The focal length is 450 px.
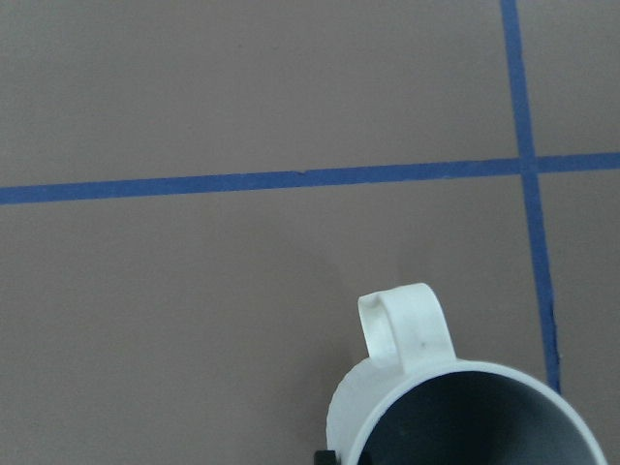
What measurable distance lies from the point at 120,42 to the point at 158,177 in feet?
0.28

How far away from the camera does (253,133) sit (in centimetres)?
26.2

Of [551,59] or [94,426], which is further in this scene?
[551,59]

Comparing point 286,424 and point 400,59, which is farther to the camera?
point 400,59

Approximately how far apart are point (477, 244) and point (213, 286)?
0.499ft

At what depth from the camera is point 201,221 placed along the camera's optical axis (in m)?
0.26

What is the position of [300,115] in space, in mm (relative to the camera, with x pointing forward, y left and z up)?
(264, 6, 70)

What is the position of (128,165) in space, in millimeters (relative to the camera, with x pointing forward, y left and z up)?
(259, 105, 40)

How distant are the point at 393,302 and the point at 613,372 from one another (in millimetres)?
164

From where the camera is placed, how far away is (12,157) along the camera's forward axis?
0.846ft

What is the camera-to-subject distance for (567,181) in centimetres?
26.3

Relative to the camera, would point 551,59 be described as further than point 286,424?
Yes

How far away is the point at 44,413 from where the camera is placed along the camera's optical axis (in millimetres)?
246

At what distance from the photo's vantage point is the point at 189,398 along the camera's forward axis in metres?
0.25

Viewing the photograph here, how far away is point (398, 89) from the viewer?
26.6 cm

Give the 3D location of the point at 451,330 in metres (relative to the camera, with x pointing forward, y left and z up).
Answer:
(0.255, -0.080, -0.054)

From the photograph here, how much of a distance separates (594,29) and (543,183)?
0.10 metres

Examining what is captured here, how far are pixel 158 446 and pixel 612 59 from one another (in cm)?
34.7

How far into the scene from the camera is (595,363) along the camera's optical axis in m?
0.25

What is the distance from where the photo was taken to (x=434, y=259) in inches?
10.15

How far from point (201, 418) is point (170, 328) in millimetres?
52
